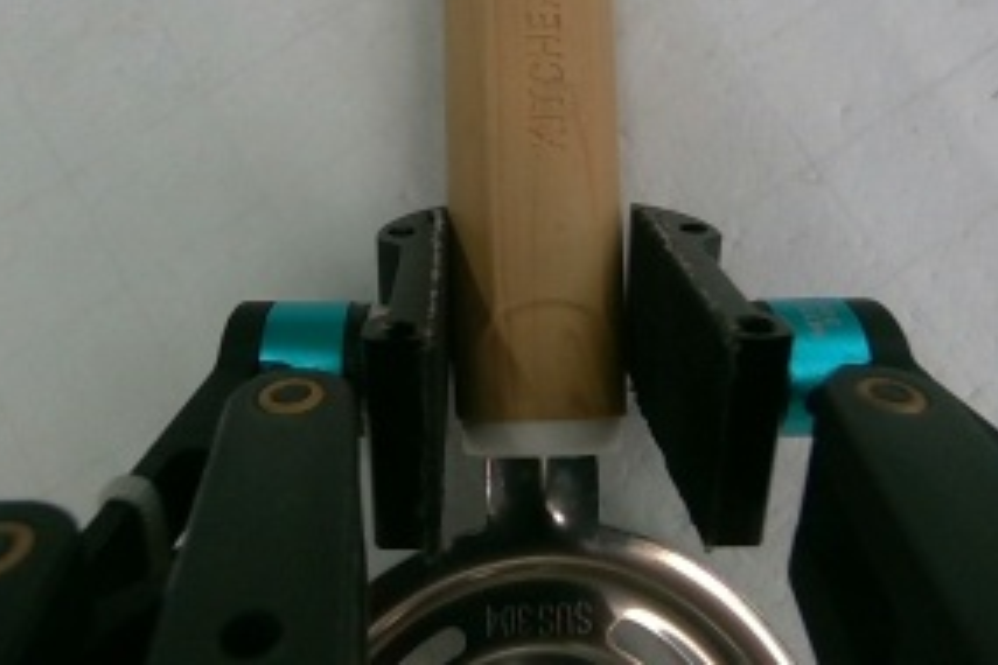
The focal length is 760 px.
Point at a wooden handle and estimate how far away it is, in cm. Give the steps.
Position in the image: (534, 89)
Edges: (451, 126), (616, 122)
Span in the image = √((616 − 451)² + (126 − 122)²) = 165 px
True span ≈ 2.0 cm
Distance = focal length × true span ÷ span in the image = 760 × 2.0 ÷ 165 = 9.2 cm
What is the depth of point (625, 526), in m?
0.096
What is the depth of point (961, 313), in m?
0.105
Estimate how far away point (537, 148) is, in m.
0.088
